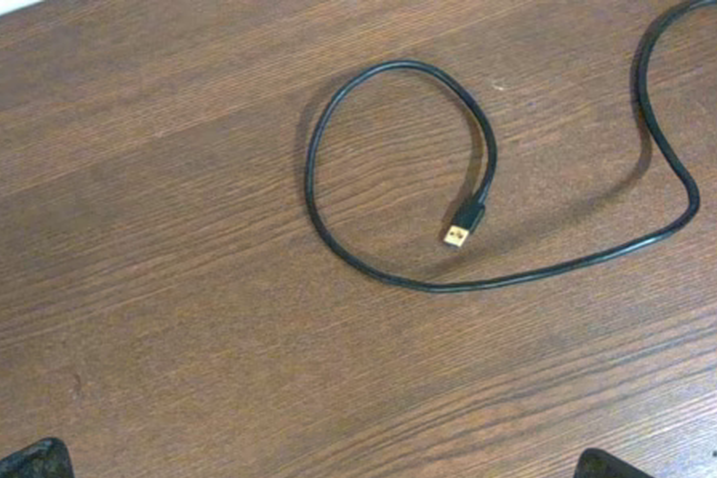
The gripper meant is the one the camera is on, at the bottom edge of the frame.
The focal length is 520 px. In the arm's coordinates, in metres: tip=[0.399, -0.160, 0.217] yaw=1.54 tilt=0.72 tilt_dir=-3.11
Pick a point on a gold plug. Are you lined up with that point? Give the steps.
Gold plug: at (455, 235)
Going straight down, the gripper lands at: (351, 440)
Gap right in the picture ≈ 0.067 m
Gap up in the picture ≈ 0.127 m
Picture right, in the arm's axes = (cos(yaw), sin(yaw)) = (cos(1.54), sin(1.54)) = (0.031, 1.000)
Picture up, in the arm's axes = (-sin(yaw), cos(yaw)) = (-1.000, 0.031)
Move = gap right × picture right + gap up × picture up = 0.067 × (0.031, 1.000) + 0.127 × (-1.000, 0.031) = (-0.125, 0.071) m
Target = tip + move = (0.399, -0.160) + (-0.125, 0.071) = (0.274, -0.089) m
Distance to move = √((-0.125)² + 0.071²) = 0.144 m
Lined up (within 0.02 m)? 0.144 ≥ 0.02, so no
